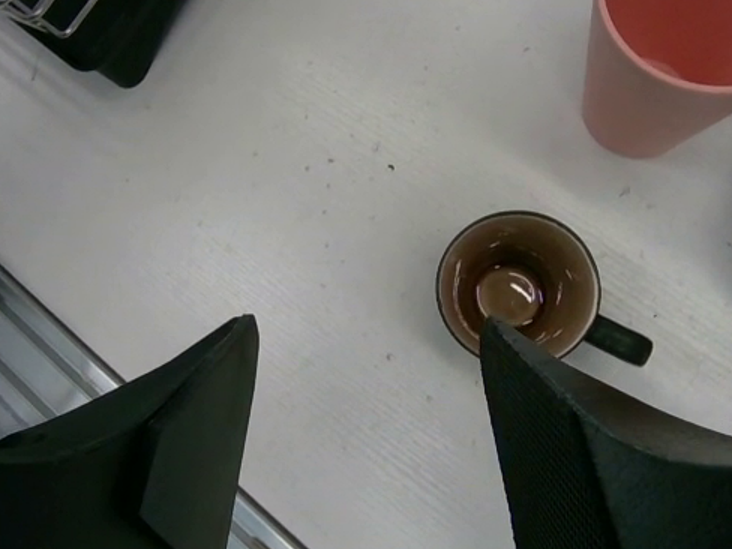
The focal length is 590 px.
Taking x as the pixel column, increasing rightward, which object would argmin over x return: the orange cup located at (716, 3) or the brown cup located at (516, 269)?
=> the brown cup
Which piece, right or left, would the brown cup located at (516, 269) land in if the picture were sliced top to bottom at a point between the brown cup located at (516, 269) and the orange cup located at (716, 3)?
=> left
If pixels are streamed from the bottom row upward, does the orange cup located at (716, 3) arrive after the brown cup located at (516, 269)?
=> yes
